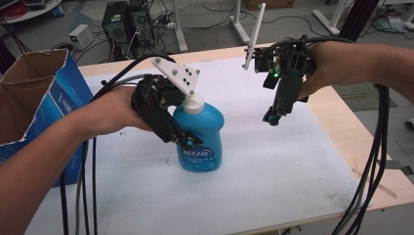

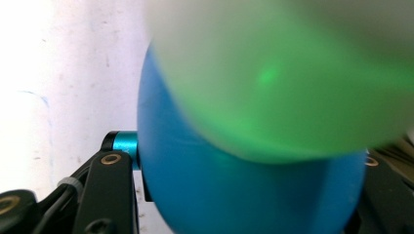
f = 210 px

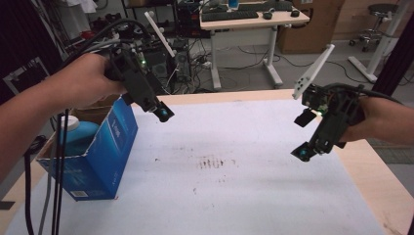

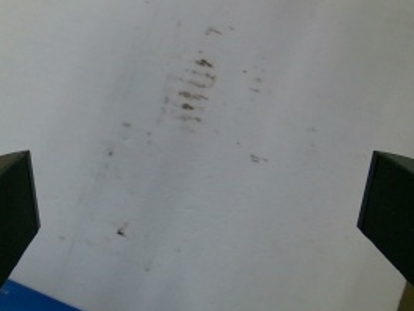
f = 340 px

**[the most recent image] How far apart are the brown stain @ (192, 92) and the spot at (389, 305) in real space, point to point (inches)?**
10.1

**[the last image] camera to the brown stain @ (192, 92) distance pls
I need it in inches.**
12.8

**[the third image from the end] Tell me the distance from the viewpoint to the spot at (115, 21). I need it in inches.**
9.8

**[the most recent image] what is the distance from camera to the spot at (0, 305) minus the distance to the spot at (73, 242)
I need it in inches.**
-1.9

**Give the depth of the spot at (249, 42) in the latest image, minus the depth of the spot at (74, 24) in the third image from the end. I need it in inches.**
3.3

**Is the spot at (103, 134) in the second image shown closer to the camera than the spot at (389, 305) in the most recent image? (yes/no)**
Yes.

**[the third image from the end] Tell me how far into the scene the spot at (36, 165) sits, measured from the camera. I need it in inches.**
7.5

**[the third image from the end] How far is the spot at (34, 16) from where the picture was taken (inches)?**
9.9

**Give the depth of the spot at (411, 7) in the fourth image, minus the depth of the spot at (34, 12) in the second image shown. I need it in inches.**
3.5

